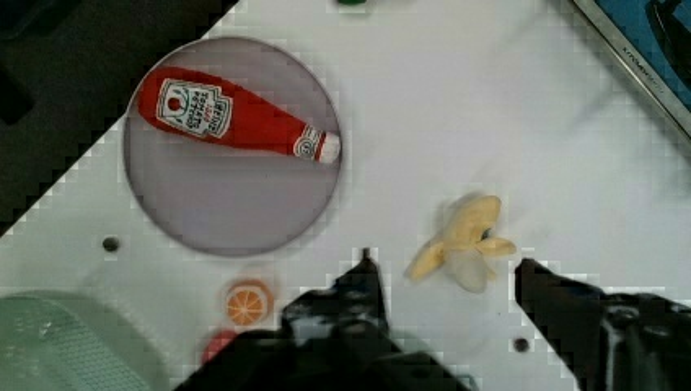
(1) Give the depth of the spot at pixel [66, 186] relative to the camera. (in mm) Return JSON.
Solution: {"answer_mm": 583}
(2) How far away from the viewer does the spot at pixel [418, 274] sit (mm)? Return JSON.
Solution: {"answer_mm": 592}
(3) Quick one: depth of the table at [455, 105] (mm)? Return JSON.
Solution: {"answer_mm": 595}
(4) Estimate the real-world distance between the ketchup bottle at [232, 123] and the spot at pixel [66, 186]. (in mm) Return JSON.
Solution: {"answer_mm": 217}
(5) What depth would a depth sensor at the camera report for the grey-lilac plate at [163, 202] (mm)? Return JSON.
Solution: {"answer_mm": 585}
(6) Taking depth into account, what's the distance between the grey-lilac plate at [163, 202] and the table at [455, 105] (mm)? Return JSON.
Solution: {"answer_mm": 360}
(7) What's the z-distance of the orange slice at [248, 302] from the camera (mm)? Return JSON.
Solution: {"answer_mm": 588}
